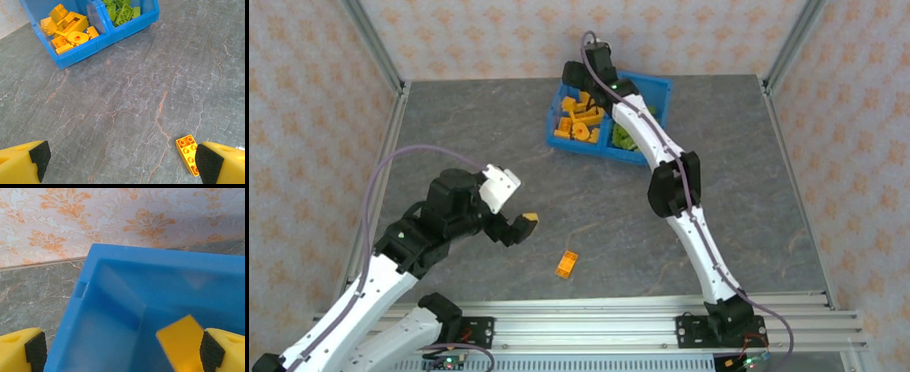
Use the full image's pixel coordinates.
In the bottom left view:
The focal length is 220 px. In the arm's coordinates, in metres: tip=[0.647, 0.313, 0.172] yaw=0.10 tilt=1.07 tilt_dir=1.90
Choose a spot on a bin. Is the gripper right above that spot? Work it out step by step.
Bin: at (165, 257)
Going straight down, the gripper lands at: (182, 369)
Error right in the image ~ 0.017 m, ignoring height (the point only appears left of the landing spot because of the viewpoint)
Error up in the image ~ 0.053 m
Image right, in the arm's axes = (cos(yaw), sin(yaw)) = (cos(0.10), sin(0.10)) = (0.995, 0.100)
Image up, in the arm's axes = (-sin(yaw), cos(yaw)) = (-0.100, 0.995)
Move = error right * image right + error up * image up = 0.017 * (0.995, 0.100) + 0.053 * (-0.100, 0.995) = (0.012, 0.054) m
Goal = tip + move = (0.647, 0.313) + (0.012, 0.054) = (0.659, 0.367) m
Length of the move = sqrt(0.012**2 + 0.054**2) = 0.055 m
Lined up (within 0.02 m)? 0.055 >= 0.02, so no
